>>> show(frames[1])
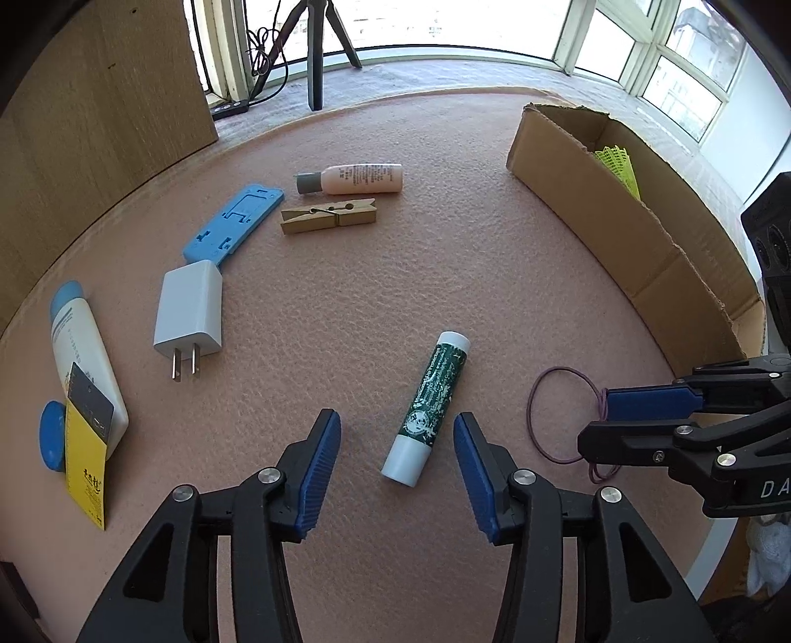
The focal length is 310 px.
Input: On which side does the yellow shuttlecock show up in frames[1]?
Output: right
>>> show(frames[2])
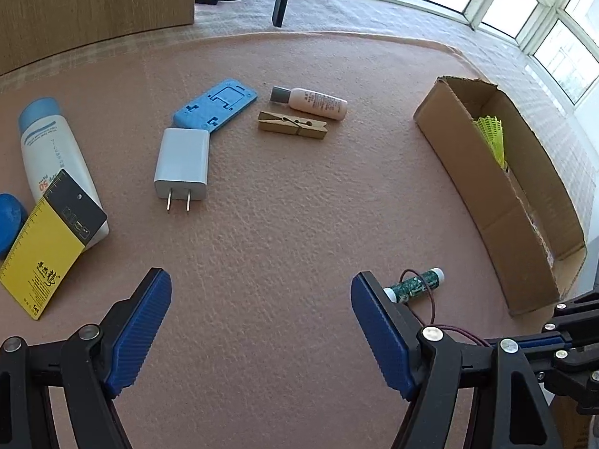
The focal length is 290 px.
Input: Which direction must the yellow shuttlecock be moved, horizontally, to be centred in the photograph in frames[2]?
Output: left
